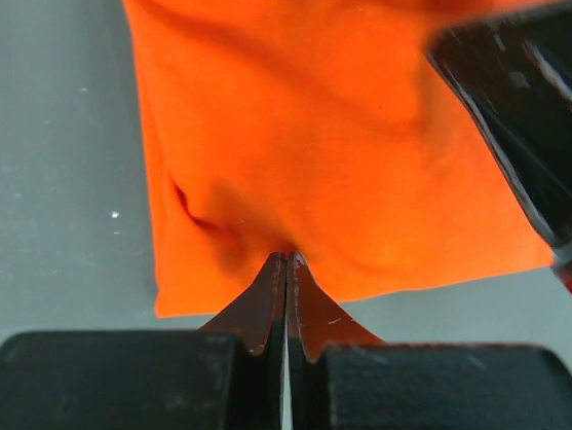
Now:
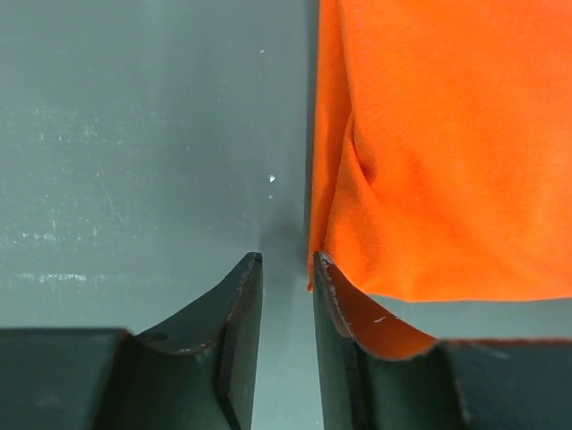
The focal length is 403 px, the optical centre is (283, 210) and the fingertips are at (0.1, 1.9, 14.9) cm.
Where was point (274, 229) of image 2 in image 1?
[124, 264]
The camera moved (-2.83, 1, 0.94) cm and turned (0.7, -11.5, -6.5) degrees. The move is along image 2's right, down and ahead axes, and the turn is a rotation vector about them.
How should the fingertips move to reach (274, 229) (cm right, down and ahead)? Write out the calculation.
Match in image 1: (124, 264)
Lens distortion: small
With the camera's turn undone = (124, 264) rotated by (-0.7, 11.5, 6.5) degrees = (206, 253)
Disparity in x = 206 - 274 = -68 px
Pixels from centre = 206 - 283 = -77 px
Depth = (focal length * move right - pixels from centre * move ahead) / disparity = (403 * (-2.83) - (-77) * 0.94) / (-68) = (-1140.49 - (-72.38)) / (-68) = -1068.11 / (-68) = 15.7 cm
Right of the camera = (x - centre x) * depth / focal length = (274 - 283) * 15.7 / 403 = -0.4 cm
Down from the camera = (y - centre y) * depth / focal length = (229 - 210) * 15.7 / 403 = 0.7 cm
Offset = (right, down, depth) - fingertips = (-0.4, 0.7, 15.7) - (0.1, 1.9, 14.9) = (-0.5, -1.2, 0.8) cm
Is that point where the fingertips would close? maybe
